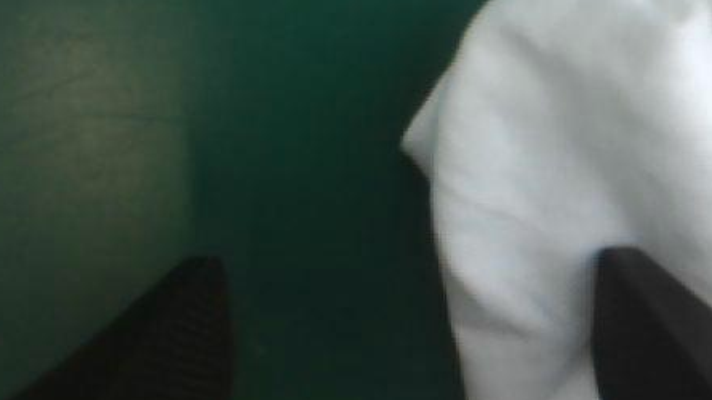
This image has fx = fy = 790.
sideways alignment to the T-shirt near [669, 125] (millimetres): 34 to the right
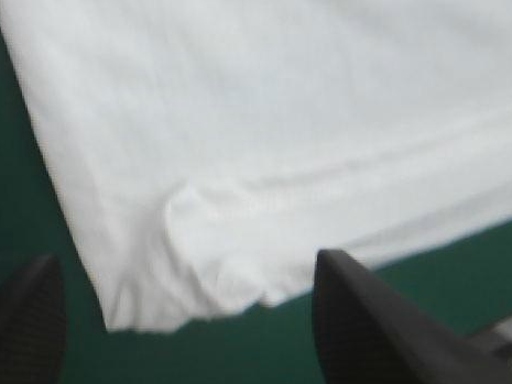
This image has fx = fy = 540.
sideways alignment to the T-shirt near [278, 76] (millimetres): 39 to the right
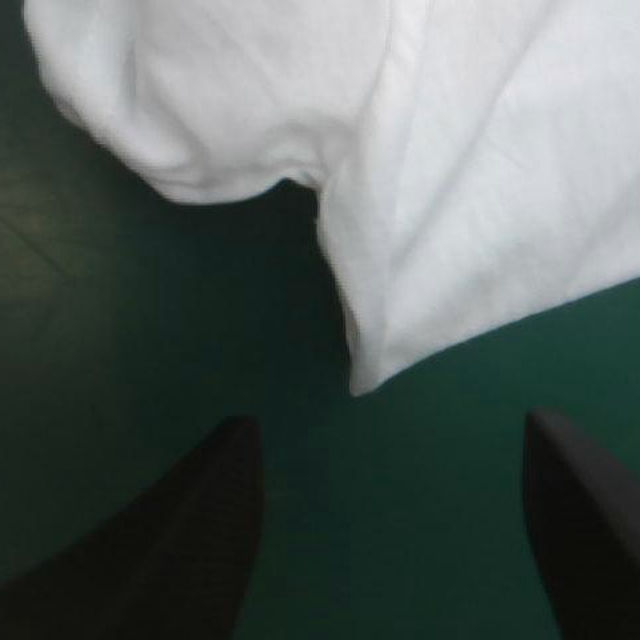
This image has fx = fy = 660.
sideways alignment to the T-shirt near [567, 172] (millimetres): 41 to the right
